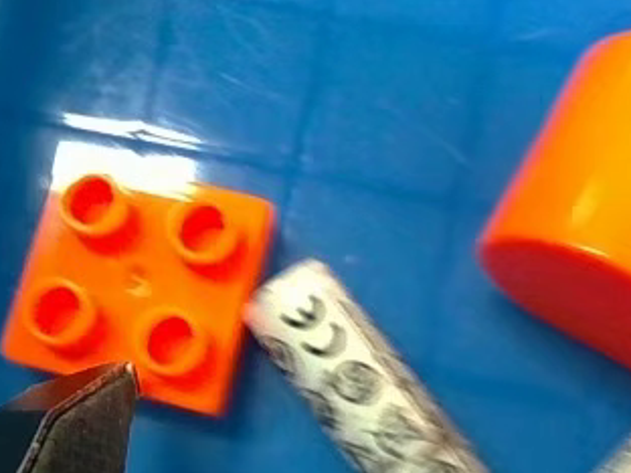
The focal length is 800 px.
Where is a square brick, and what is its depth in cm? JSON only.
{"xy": [138, 296], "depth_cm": 11.3}
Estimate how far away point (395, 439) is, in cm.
10.6
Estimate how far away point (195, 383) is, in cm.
11.1
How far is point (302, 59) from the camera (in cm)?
13.0
